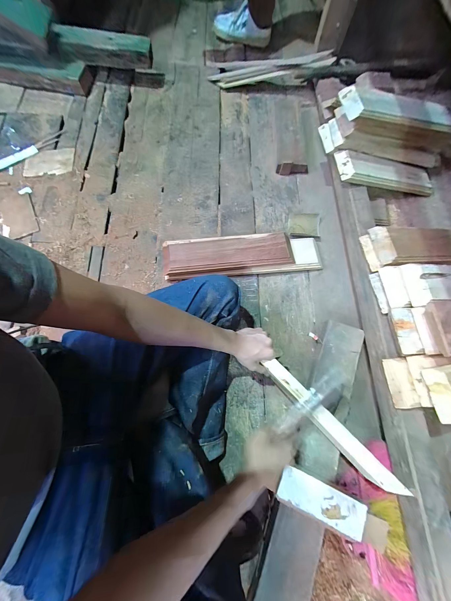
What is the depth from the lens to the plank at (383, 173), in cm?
70.5
